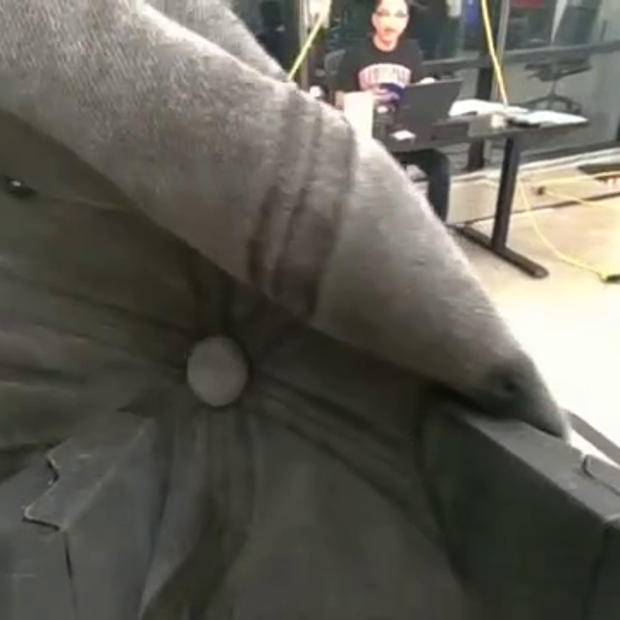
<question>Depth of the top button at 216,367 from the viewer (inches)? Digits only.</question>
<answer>4.2</answer>
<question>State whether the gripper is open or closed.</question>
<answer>Open.</answer>
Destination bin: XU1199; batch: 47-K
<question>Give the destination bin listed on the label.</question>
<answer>The destination bin is XU1199.</answer>
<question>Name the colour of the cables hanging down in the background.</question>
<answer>Yellow.</answer>
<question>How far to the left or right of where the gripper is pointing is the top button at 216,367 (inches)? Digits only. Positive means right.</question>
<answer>-0.7</answer>
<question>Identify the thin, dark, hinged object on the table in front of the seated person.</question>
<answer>It is a laptop.</answer>
